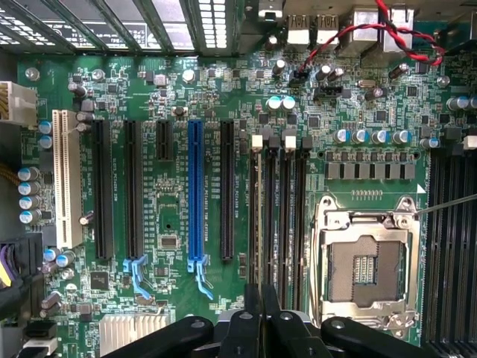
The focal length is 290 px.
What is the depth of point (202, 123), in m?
0.19
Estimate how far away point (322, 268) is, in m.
0.20
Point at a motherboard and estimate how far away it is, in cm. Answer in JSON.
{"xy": [197, 178], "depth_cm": 19.5}
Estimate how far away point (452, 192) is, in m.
0.20
